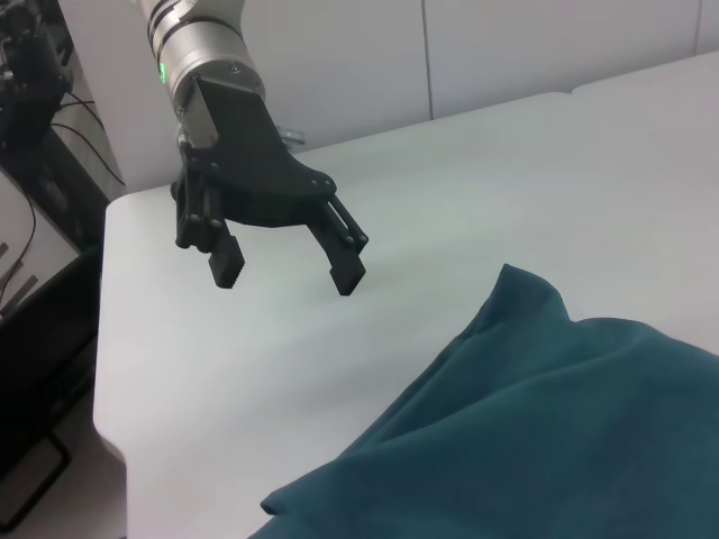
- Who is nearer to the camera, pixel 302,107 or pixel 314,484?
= pixel 314,484
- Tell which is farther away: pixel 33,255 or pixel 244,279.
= pixel 33,255
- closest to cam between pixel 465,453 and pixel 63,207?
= pixel 465,453
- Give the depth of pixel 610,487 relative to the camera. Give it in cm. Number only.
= 35.9
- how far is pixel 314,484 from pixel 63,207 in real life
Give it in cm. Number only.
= 162.9
